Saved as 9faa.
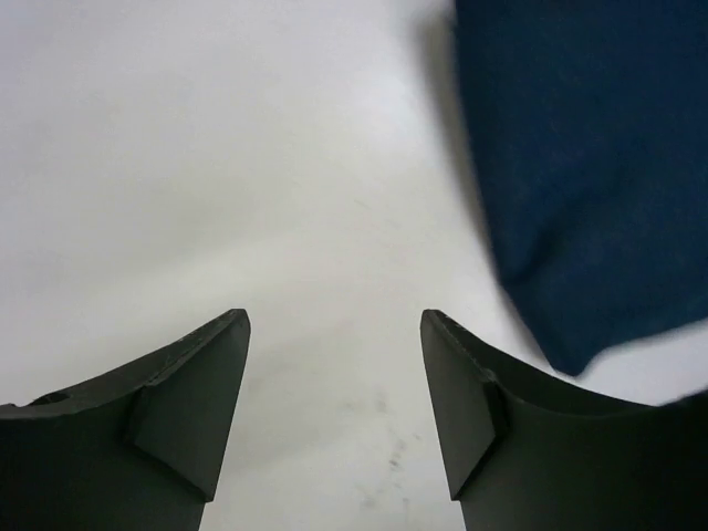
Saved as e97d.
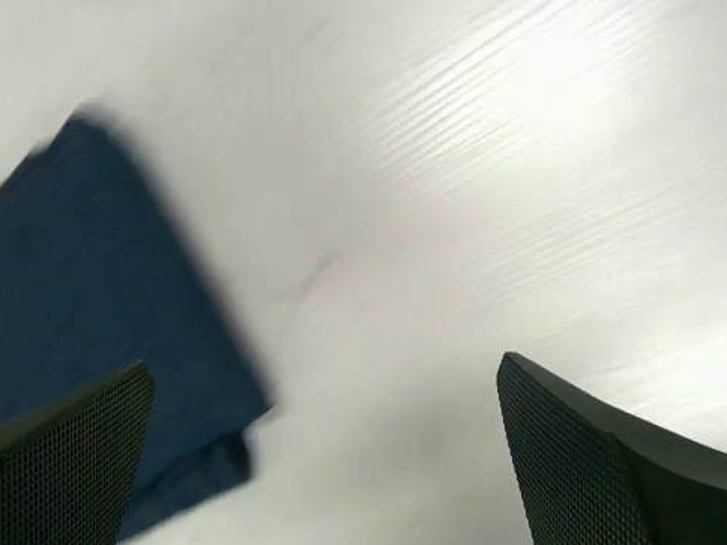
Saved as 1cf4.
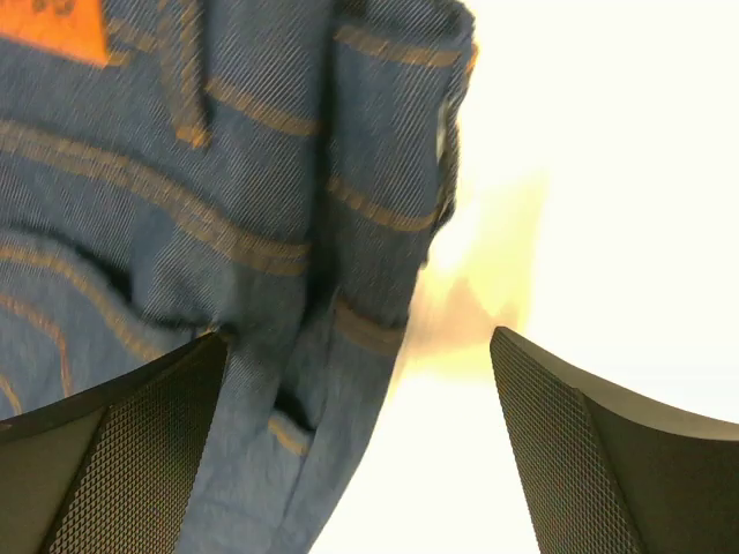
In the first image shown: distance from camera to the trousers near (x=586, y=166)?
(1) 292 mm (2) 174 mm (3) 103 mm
1

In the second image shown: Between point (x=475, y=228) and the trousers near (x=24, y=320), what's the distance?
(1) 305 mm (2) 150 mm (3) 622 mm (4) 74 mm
1

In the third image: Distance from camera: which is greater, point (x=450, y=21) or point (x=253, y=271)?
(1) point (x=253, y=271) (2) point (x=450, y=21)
1

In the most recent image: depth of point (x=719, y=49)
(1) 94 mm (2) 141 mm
1

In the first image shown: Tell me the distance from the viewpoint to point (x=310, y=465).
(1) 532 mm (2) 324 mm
2

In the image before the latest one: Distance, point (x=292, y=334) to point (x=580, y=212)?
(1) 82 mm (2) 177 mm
2

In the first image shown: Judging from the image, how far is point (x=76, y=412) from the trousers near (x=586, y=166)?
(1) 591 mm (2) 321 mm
2

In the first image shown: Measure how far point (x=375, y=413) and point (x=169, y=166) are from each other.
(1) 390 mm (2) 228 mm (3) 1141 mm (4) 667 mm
2

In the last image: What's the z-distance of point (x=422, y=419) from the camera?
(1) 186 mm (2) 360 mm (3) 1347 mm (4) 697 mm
1

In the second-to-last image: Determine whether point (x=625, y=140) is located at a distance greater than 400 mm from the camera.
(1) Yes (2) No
2

